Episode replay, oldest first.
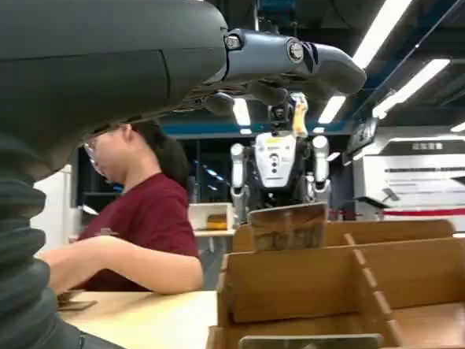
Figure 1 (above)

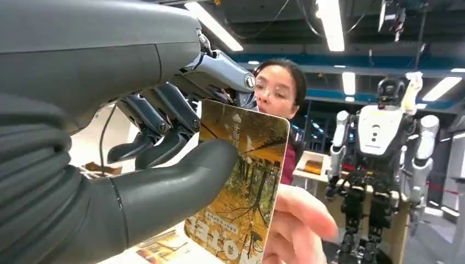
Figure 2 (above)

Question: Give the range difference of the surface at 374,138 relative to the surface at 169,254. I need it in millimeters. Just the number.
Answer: 907

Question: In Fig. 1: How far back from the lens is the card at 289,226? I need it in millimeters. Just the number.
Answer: 245

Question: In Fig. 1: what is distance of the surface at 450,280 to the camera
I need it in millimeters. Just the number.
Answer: 261

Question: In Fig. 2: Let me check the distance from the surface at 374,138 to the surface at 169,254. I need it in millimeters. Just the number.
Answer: 1273

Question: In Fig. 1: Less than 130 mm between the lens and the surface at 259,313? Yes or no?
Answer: no

